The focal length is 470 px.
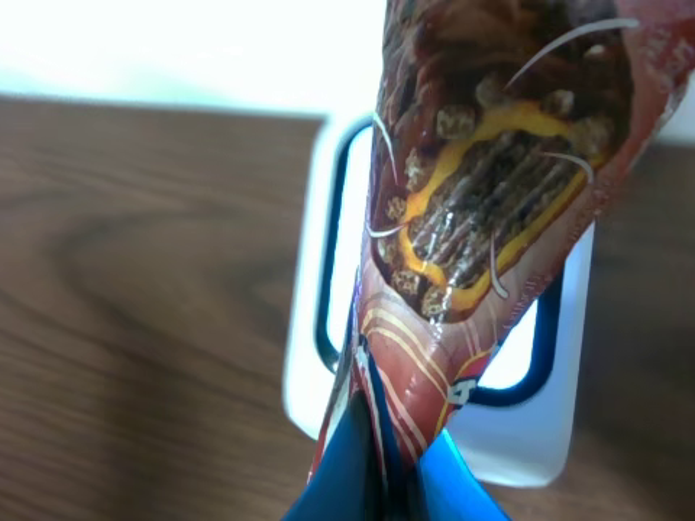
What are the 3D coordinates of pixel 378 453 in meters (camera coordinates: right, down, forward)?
(0.005, 0.027, 0.066)

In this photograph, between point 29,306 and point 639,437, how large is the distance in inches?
12.00

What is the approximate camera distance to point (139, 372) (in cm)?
23.5

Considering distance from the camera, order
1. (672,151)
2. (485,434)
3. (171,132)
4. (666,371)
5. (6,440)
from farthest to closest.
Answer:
(171,132)
(6,440)
(672,151)
(666,371)
(485,434)

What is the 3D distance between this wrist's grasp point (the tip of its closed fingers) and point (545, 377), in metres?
0.057

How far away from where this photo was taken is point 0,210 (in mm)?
298

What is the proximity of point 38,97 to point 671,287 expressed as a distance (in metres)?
0.393

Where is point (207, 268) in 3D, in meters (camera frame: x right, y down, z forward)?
(-0.072, 0.004, 0.250)

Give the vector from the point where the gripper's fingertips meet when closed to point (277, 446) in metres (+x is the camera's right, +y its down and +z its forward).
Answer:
(-0.036, 0.047, 0.113)

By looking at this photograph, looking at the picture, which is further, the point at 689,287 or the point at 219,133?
the point at 219,133

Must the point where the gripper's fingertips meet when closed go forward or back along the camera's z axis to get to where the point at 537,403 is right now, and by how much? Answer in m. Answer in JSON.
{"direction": "forward", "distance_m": 0.031}

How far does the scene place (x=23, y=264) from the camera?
0.913 ft

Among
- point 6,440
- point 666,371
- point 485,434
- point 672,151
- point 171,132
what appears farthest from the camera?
point 171,132

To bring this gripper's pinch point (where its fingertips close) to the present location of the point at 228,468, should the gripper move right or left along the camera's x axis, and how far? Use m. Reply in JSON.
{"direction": "left", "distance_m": 0.058}

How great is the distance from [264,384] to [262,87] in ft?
0.488

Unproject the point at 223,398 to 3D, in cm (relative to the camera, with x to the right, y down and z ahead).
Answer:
(-5.7, 6.4, 22.2)

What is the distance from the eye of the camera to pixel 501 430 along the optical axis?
127mm

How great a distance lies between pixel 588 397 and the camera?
18.7 cm

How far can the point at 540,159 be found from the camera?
0.059 m

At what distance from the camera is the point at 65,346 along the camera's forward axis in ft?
0.824

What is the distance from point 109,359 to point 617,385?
0.777ft

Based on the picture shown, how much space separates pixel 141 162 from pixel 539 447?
0.264 metres

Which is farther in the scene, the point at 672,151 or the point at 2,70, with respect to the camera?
the point at 2,70

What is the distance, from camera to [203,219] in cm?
26.3

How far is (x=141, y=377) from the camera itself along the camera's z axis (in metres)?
0.235

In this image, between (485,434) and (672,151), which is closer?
(485,434)

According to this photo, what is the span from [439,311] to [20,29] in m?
0.286
